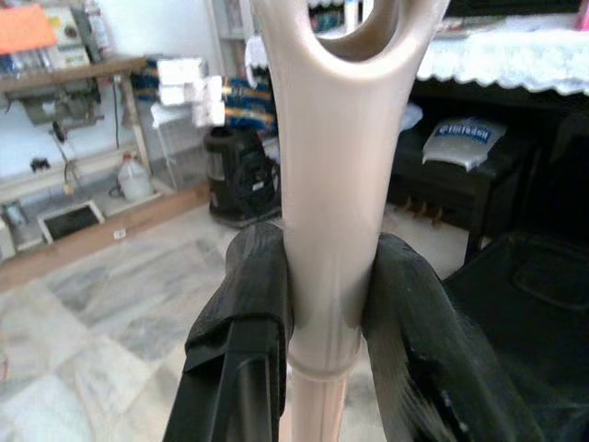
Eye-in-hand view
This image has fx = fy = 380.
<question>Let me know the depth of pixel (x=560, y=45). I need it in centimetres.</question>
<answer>79.6</answer>
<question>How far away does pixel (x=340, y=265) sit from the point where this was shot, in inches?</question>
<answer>3.1</answer>
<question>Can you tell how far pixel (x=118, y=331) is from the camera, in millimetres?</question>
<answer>1178</answer>
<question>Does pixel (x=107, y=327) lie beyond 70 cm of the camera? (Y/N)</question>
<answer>Y.</answer>
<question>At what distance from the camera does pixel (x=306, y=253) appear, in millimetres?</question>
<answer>79</answer>
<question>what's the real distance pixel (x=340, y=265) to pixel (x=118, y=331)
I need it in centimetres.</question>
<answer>128.2</answer>
